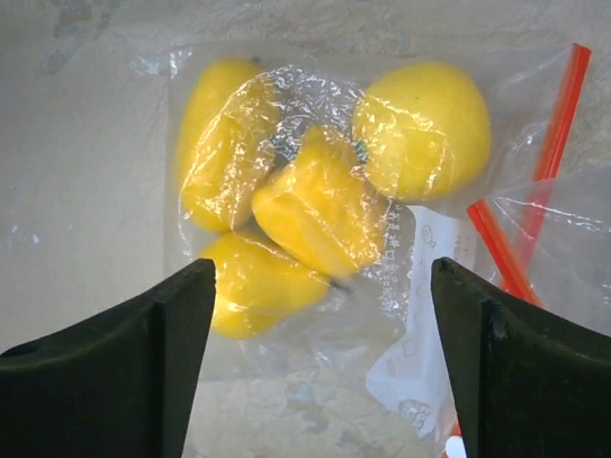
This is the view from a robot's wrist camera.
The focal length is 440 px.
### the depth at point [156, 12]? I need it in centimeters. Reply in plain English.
From where the picture was taken, point [156, 12] is about 32.4 cm away.

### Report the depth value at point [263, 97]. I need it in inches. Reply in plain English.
In this image, the depth of point [263, 97] is roughly 10.2 in.

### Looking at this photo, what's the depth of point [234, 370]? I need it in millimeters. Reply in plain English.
The distance from the camera to point [234, 370] is 372 mm.

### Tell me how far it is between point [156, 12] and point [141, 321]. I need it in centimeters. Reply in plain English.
Measured in 3D, the distance from point [156, 12] to point [141, 321] is 30.0 cm.

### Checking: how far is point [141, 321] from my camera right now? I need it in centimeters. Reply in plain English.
Along the camera's viewing axis, point [141, 321] is 9.4 cm out.

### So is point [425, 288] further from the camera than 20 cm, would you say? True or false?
true

